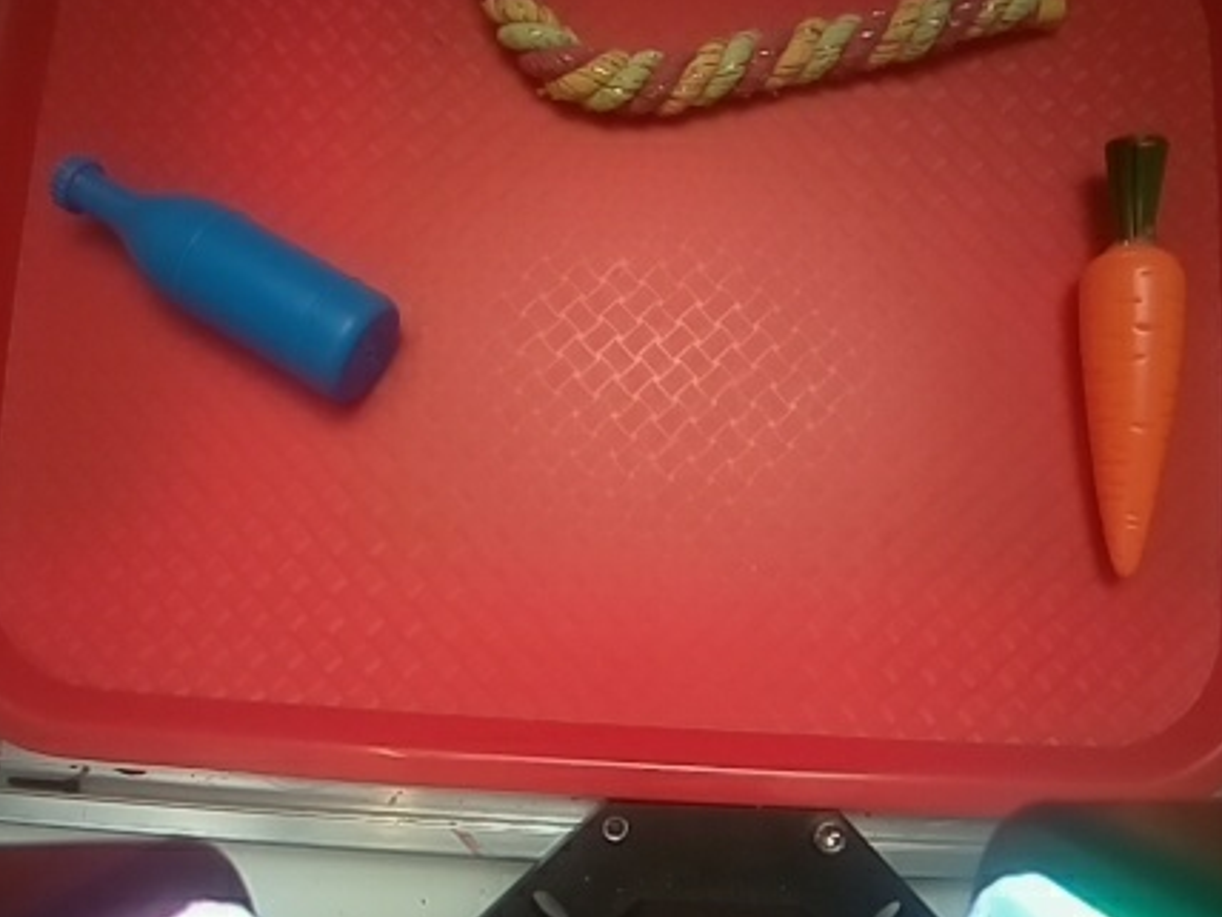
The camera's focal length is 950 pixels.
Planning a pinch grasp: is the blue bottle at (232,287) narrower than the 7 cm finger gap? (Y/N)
Y
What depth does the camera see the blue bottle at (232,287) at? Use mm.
about 274 mm
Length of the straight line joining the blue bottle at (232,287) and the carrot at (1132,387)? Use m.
about 0.268 m
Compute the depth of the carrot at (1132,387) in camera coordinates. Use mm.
about 274 mm
